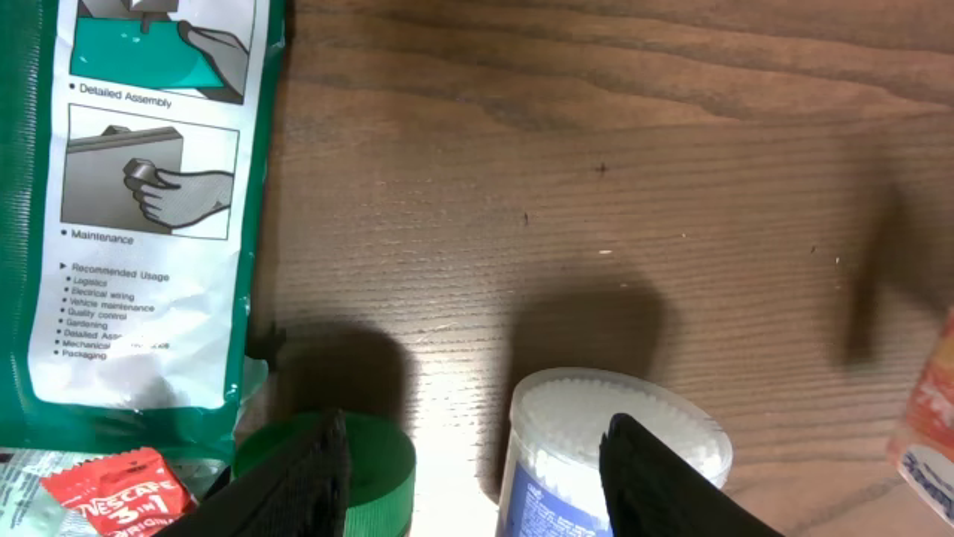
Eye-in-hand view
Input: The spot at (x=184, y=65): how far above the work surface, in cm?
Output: Approx. 1.9 cm
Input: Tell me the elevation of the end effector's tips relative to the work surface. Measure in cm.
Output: Approx. 11.4 cm
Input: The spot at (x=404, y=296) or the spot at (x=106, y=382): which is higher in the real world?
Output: The spot at (x=106, y=382)
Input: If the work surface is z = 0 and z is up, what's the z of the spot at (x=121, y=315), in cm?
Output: Approx. 3.2 cm
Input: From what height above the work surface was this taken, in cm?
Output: Approx. 20.0 cm
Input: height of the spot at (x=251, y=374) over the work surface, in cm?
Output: Approx. 2.0 cm
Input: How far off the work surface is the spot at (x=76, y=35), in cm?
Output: Approx. 2.2 cm
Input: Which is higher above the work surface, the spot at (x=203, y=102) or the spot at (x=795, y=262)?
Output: The spot at (x=203, y=102)
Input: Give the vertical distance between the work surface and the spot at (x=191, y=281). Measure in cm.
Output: Approx. 2.8 cm
